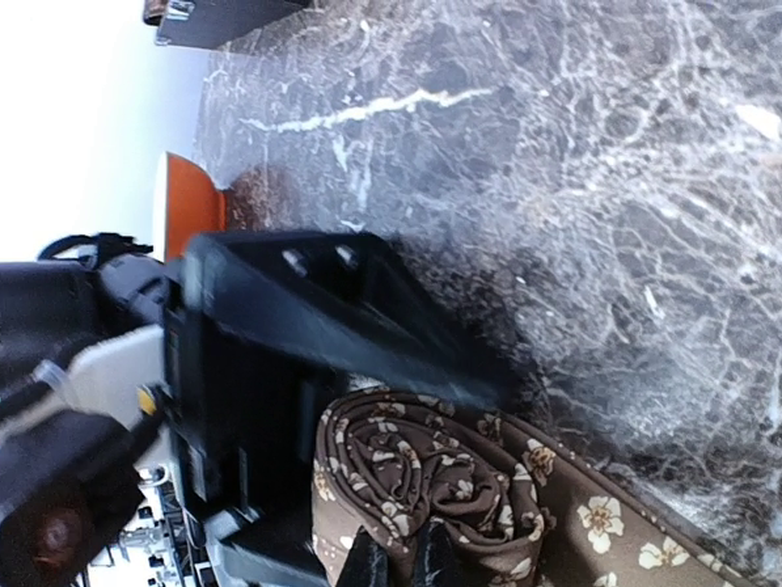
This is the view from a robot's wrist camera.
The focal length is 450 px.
### Estimate the distance from the fingertips to the brown floral cloth at <557, 549>. Roughly is fine. Answer in a sentence.
Measured from the fingertips, the brown floral cloth at <557, 549> is 36 millimeters away.

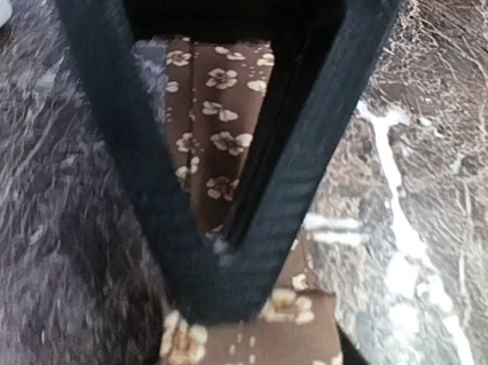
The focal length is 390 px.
### Estimate the distance from the fingertips to the brown floral cloth at <282, 355>. Roughly is fine. Answer in a sentence.
Measured from the fingertips, the brown floral cloth at <282, 355> is 23 millimeters away.

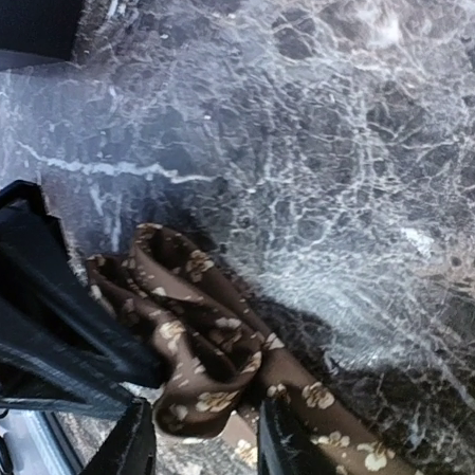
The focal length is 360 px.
### Estimate the distance from the fingertips to the brown floral cloth at <168, 292>. Roughly is fine. Answer in a sentence.
Measured from the fingertips, the brown floral cloth at <168, 292> is 40 millimeters away.

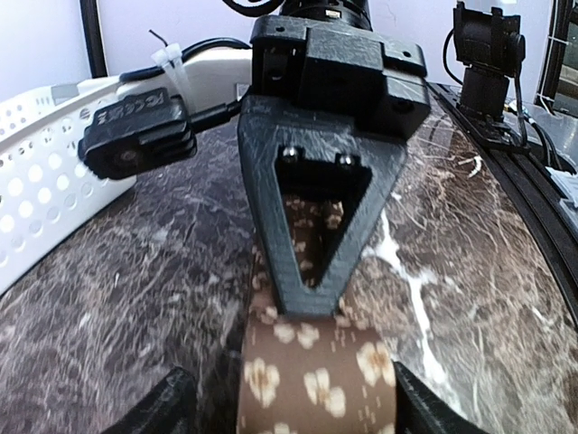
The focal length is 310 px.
### Estimate the distance from the fingertips to the brown floral cloth at <318, 375>. Roughly is fine. Answer in a sentence.
Measured from the fingertips, the brown floral cloth at <318, 375> is 29 millimeters away.

